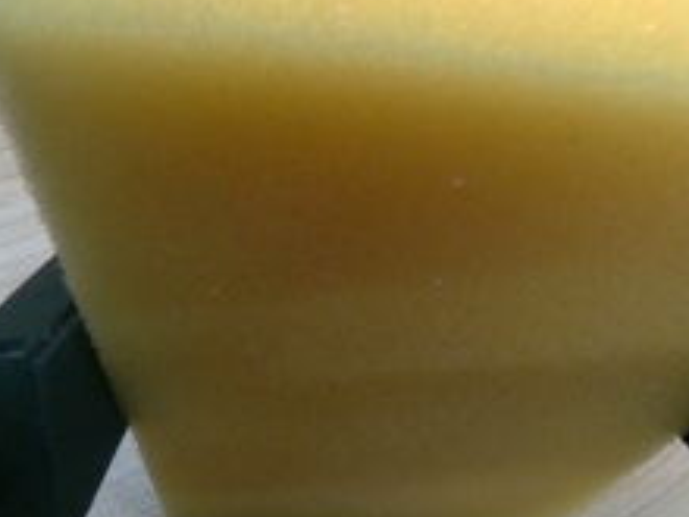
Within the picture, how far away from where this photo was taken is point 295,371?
0.218 ft

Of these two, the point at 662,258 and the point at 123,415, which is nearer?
the point at 662,258

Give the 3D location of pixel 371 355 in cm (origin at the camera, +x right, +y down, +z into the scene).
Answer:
(0.2, 0.9, 6.4)

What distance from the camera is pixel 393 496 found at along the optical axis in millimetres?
95

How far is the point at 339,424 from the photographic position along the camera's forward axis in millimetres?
76

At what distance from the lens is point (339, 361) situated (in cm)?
6.5

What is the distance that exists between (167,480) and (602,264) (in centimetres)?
6.7

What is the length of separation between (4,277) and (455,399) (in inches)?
4.56

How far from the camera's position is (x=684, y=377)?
6.7 centimetres

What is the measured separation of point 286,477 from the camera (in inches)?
3.53

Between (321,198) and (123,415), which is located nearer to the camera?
(321,198)

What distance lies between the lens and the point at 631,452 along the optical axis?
0.08 m

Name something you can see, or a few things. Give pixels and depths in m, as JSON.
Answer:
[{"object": "sponge", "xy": [480, 211], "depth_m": 0.047}]

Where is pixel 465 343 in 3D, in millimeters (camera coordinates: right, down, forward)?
(11, 7, 61)

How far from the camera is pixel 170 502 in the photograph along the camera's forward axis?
0.375 ft

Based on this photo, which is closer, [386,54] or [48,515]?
[386,54]

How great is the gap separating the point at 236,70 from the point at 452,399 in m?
0.04
